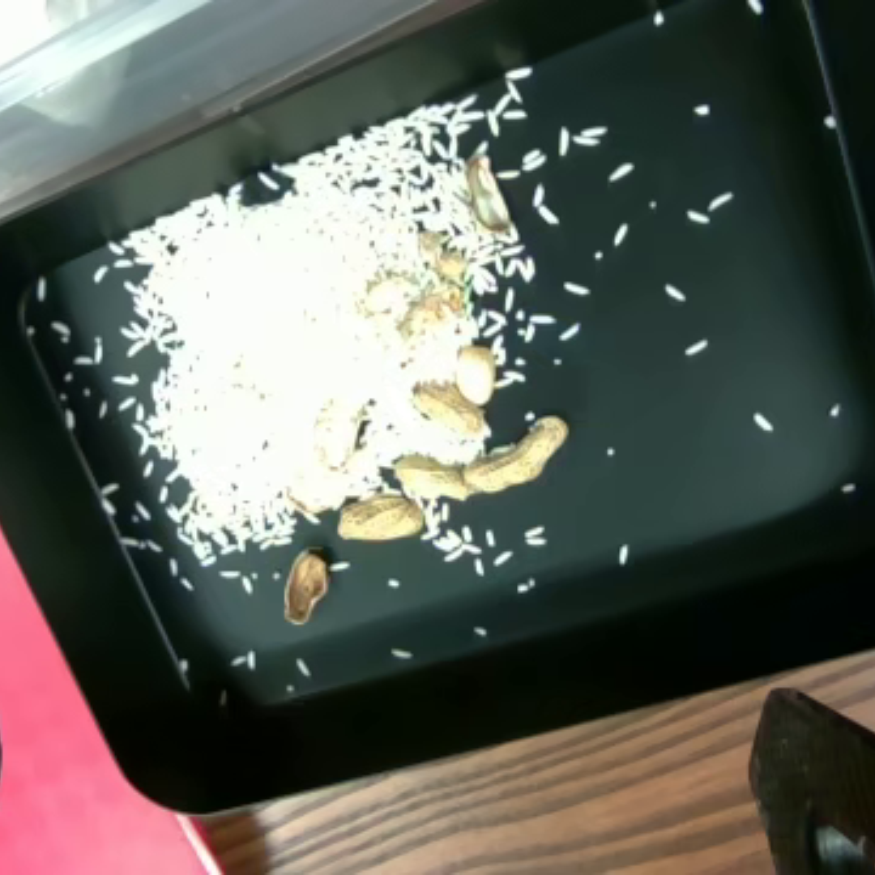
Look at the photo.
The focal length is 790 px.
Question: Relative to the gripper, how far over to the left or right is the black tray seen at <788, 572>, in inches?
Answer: About 5.0 in to the right, I think.

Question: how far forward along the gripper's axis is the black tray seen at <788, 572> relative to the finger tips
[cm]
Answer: 13.1 cm in the pointing direction.

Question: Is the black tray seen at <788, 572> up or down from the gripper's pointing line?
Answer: It's down in the gripper's frame.

